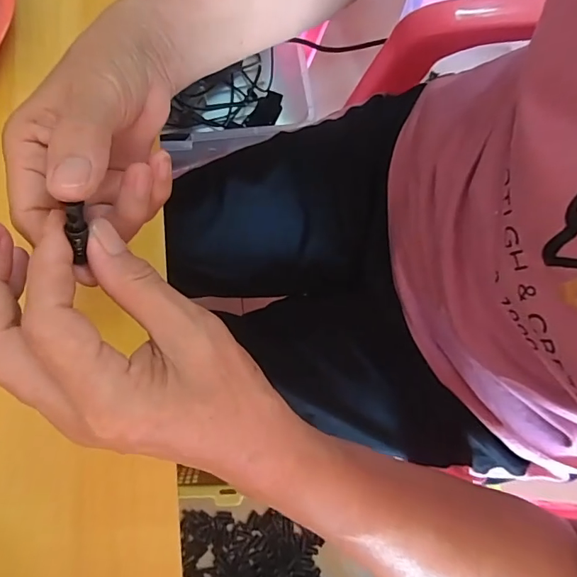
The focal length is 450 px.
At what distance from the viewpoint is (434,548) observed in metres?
0.235

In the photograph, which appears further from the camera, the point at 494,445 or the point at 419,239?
the point at 494,445

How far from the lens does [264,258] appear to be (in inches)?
17.37

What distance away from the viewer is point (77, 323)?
0.492ft

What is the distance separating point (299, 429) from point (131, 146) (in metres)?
0.171

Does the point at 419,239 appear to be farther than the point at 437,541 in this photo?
Yes

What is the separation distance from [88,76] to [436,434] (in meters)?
0.378

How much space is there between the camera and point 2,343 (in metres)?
0.153

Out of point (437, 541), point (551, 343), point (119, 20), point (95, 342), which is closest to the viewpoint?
point (95, 342)

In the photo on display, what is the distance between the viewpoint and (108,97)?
0.578 feet

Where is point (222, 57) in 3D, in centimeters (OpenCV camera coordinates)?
(-4.4, -14.6, 26.7)

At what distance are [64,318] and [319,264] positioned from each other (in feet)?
1.032

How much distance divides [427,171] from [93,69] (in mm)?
278

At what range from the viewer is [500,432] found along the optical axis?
403 mm

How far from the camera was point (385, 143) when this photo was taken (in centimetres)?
43.4

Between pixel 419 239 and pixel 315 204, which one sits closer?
pixel 419 239

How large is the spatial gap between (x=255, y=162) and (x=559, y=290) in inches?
11.39

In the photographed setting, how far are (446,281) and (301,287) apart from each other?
0.134 meters

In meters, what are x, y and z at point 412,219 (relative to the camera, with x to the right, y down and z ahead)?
(0.093, -0.059, 0.384)

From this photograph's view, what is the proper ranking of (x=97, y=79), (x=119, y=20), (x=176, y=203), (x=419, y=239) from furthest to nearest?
1. (x=176, y=203)
2. (x=419, y=239)
3. (x=119, y=20)
4. (x=97, y=79)

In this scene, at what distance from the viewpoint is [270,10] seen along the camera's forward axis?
271 millimetres

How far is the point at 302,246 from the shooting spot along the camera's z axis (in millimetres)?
442

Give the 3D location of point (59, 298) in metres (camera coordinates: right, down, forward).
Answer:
(-0.085, 0.003, 0.150)
